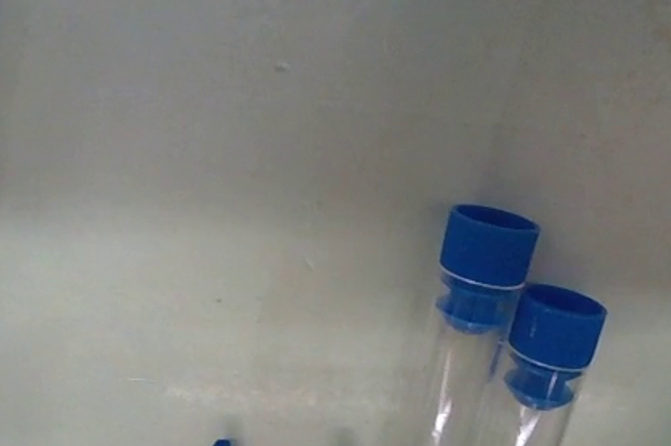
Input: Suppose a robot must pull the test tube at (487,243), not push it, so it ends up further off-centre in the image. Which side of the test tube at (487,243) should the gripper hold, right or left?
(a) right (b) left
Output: a
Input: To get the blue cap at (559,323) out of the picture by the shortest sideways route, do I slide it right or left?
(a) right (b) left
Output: a
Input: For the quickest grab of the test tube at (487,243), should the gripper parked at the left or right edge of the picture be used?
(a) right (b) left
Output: a
